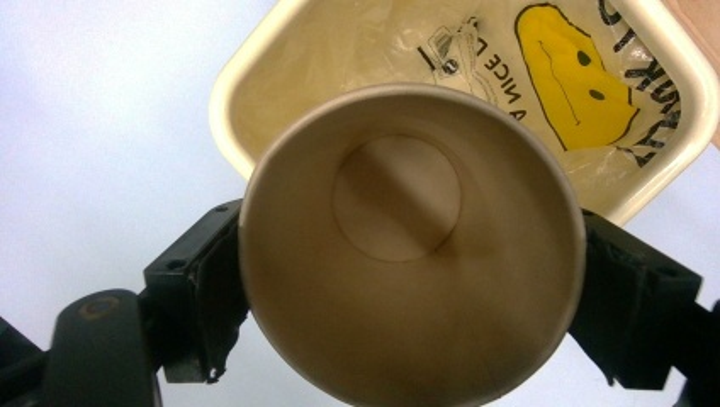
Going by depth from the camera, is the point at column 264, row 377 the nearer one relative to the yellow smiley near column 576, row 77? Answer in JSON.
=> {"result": false}
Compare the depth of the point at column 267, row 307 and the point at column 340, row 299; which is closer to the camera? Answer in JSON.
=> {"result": "point at column 267, row 307"}
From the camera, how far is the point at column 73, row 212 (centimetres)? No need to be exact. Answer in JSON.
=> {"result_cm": 29}
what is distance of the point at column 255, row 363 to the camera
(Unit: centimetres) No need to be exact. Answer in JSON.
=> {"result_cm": 31}
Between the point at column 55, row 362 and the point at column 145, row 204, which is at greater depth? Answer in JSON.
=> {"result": "point at column 145, row 204"}
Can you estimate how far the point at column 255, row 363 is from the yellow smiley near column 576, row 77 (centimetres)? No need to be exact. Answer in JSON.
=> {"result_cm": 31}
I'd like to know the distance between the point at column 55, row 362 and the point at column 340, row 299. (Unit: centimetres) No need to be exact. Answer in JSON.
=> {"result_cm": 7}
